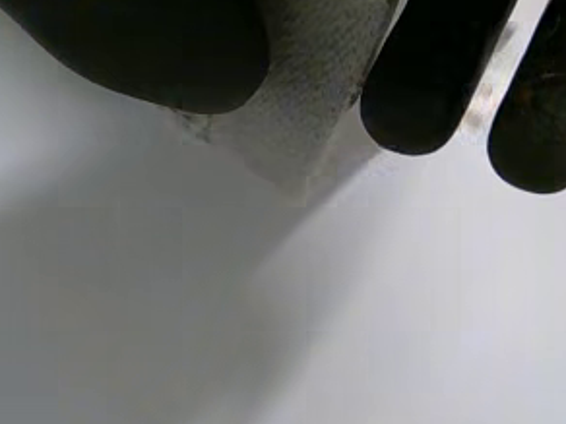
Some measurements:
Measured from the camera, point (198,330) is 23 cm away.
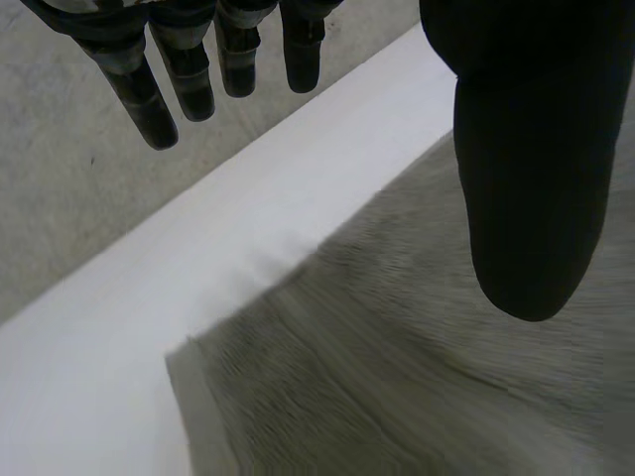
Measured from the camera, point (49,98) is 46 cm away.
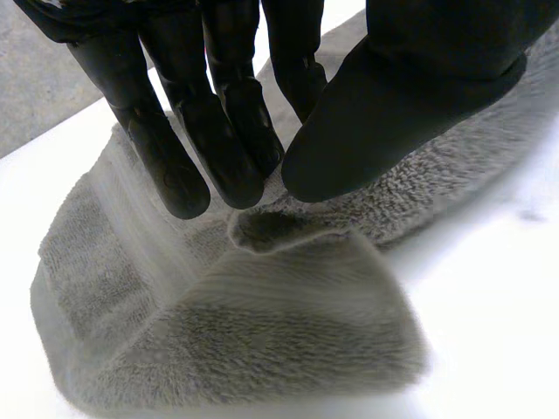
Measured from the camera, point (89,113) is 60 cm away.
